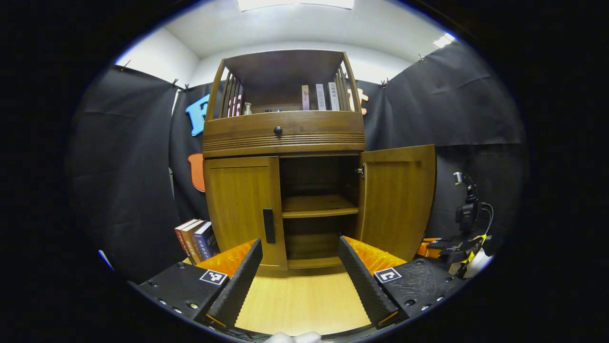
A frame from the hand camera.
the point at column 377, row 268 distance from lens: 0.08 metres
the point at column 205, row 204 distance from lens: 0.93 metres
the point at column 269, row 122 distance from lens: 0.47 metres
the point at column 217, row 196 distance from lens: 0.48 metres
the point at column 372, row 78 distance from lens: 1.06 metres
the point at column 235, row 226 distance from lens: 0.50 metres
